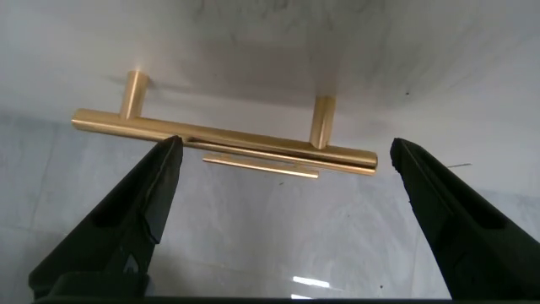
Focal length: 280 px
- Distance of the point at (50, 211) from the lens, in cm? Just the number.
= 56.6
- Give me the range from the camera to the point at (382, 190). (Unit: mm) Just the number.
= 529
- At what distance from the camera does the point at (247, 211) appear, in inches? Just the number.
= 21.1
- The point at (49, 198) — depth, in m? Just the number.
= 0.571
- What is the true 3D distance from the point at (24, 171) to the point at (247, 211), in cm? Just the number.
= 48.8
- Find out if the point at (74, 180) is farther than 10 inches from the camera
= Yes
